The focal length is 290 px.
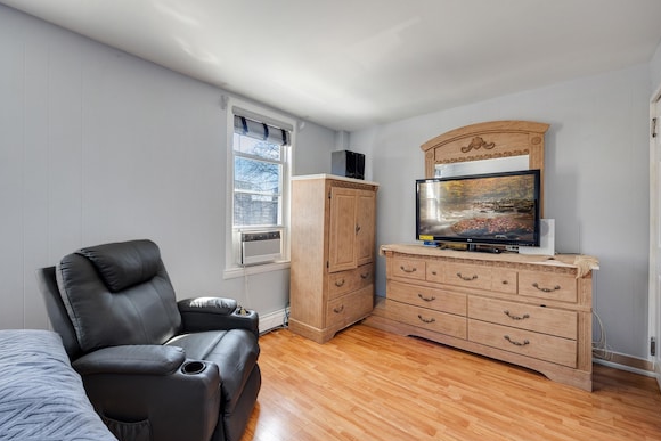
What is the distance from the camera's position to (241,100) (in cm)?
286

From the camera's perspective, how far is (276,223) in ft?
11.0

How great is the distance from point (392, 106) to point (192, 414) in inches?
123

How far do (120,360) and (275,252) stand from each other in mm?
1955

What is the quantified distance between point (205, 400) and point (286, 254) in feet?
7.37

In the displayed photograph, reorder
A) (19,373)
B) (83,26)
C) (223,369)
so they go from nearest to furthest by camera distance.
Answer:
(19,373)
(223,369)
(83,26)

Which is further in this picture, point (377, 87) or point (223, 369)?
point (377, 87)

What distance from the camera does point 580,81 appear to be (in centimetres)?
263

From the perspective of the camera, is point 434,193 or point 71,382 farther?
point 434,193

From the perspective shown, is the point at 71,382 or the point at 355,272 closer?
the point at 71,382

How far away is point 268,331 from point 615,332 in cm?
304

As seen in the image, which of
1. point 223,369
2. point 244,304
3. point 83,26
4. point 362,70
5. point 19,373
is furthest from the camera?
point 244,304

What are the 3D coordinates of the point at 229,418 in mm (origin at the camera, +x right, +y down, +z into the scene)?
(-508, 994, 1445)

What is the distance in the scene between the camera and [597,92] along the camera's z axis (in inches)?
101

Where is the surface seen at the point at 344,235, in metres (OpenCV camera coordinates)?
(0.14, 0.16, 3.10)

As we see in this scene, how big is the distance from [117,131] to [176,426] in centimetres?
195

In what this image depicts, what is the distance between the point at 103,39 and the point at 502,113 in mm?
3401

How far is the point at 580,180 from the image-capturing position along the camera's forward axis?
8.67 ft

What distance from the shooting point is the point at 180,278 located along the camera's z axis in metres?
2.42

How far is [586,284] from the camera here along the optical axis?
2168 mm

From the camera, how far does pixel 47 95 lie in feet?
5.78

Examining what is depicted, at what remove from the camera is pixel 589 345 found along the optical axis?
2.15 m

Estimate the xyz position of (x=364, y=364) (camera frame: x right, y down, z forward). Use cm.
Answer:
(27, 119, 244)
